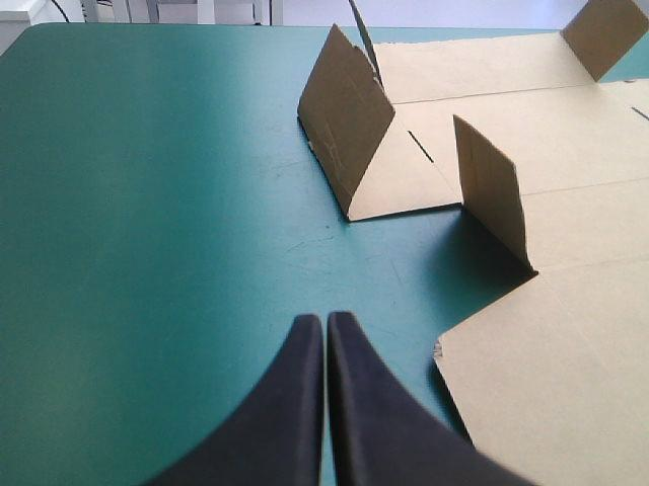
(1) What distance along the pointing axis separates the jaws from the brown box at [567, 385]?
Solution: 13.9 cm.
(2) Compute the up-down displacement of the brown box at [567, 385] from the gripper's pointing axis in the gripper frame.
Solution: 12.4 cm down.
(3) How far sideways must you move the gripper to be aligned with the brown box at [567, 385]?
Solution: 14.4 cm right.
